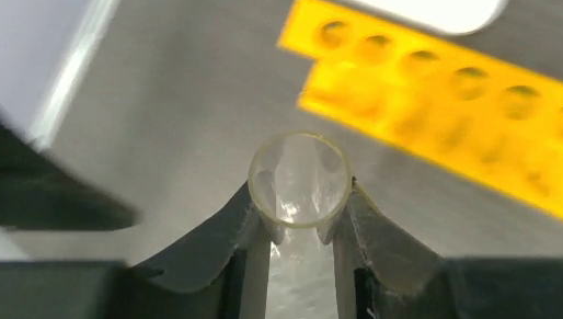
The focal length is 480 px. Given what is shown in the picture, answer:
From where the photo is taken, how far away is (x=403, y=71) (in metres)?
0.299

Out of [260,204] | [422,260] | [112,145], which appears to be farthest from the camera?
[112,145]

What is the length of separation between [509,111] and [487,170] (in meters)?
0.085

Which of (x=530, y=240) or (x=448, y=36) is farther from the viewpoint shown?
(x=448, y=36)

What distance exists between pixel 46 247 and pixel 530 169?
49.6 centimetres

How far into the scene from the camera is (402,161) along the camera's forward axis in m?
0.386

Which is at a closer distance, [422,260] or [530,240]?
[422,260]

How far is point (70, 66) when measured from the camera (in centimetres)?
54.5

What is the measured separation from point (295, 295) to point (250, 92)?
186mm

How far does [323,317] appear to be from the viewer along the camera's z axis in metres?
0.408

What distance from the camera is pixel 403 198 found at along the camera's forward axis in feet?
1.264

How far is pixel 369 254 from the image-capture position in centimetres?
8.3

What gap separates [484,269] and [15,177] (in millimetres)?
207

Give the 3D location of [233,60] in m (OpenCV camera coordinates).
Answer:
(-0.045, -0.095, 0.452)

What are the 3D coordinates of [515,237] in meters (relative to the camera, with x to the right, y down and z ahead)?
(0.177, 0.059, 0.351)

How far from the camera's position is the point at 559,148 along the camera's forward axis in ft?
0.852

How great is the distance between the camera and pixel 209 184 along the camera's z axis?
46.0cm

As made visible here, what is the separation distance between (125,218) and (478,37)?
291 mm

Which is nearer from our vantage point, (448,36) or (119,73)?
(448,36)

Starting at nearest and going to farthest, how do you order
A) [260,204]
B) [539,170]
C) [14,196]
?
[260,204] → [14,196] → [539,170]

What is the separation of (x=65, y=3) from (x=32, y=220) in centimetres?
41.4

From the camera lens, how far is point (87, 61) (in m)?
0.529

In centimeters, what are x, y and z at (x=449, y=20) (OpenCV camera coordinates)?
(13.6, -11.2, 36.6)
